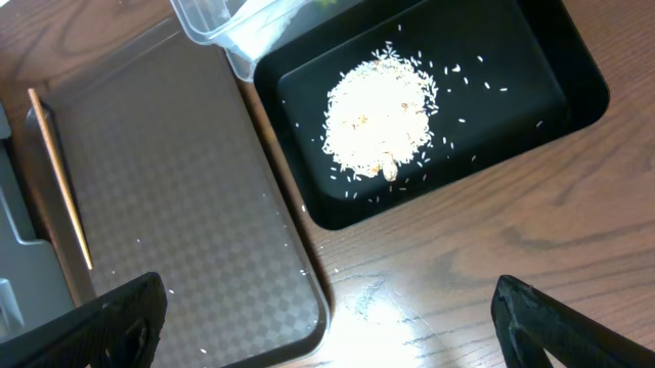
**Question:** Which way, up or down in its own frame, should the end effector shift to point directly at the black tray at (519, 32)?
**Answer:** Up.

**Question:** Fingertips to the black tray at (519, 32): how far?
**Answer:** 33.4 centimeters.

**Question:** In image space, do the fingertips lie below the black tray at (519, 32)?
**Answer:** Yes.

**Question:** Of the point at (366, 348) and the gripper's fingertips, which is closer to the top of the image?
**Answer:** The gripper's fingertips.

